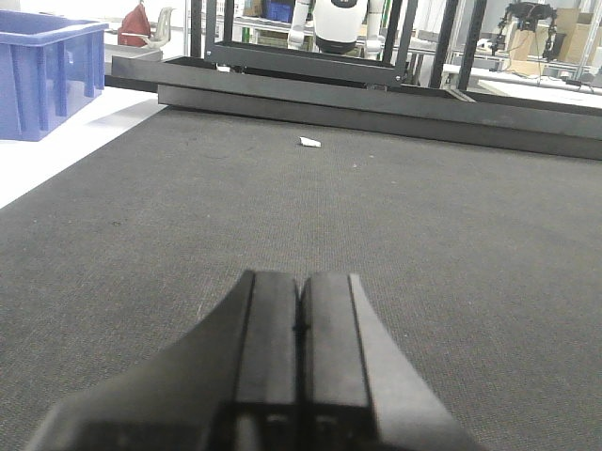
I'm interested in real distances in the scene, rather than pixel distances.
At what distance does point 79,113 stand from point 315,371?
1.04 metres

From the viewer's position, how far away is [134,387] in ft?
0.23

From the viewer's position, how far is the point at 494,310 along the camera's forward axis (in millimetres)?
382

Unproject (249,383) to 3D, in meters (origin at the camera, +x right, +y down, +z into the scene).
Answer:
(-0.006, 0.028, 0.072)

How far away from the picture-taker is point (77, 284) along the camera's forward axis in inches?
13.78

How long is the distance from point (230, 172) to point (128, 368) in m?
0.36

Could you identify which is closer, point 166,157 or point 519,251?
point 519,251

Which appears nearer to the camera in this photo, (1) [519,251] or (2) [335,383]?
(2) [335,383]

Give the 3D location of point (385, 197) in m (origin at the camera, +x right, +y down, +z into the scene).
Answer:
(0.122, -0.008, 0.591)

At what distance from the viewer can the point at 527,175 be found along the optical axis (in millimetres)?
759

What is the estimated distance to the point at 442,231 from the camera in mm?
518

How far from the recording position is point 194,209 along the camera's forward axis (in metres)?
0.50

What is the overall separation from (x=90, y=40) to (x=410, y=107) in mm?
678

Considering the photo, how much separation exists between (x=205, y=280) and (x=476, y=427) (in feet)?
0.70

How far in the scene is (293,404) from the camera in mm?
70

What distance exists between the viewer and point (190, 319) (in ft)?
1.07

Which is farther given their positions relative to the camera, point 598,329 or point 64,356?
point 598,329

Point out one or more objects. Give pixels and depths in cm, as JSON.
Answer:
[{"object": "blue plastic crate", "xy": [42, 69], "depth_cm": 73.0}]
